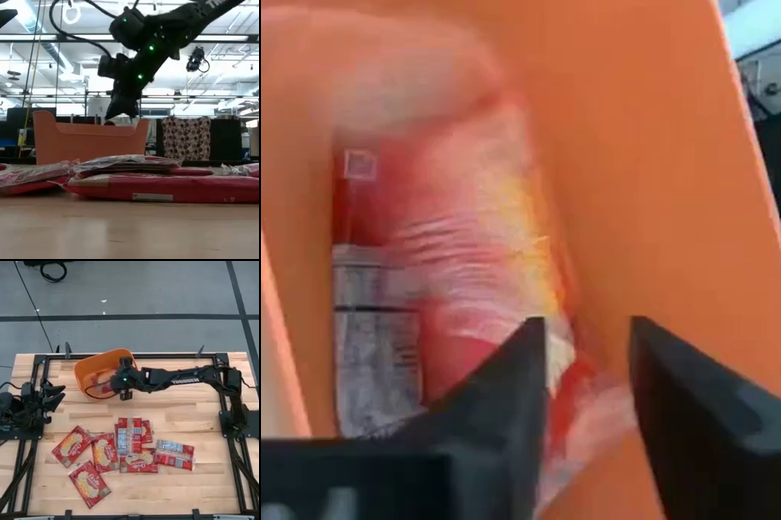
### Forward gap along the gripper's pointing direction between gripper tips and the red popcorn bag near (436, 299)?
3.2 in

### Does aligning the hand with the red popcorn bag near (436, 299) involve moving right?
No

